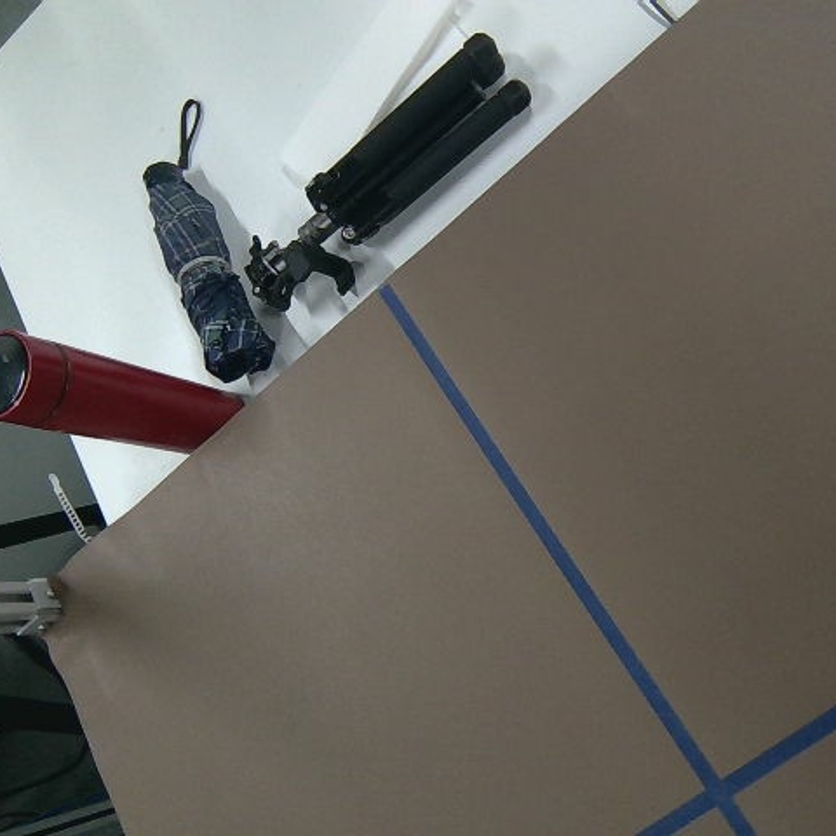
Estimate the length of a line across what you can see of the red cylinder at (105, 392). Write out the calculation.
True size ~ 6.0 cm
Edges: (93, 436), (114, 360)
Size in the image = sqrt((114 - 93)**2 + (436 - 360)**2) = 79 px
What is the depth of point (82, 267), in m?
0.875
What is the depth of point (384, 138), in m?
0.676
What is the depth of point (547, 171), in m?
0.562
